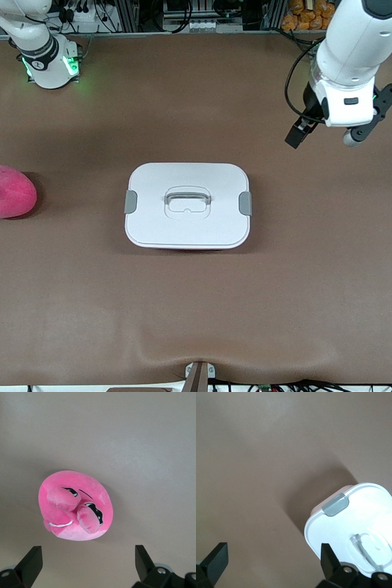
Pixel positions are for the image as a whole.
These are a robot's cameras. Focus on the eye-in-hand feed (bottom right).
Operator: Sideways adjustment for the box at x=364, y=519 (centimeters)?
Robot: Right: 21.2 cm.
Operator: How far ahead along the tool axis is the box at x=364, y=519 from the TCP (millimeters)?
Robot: 229 mm.
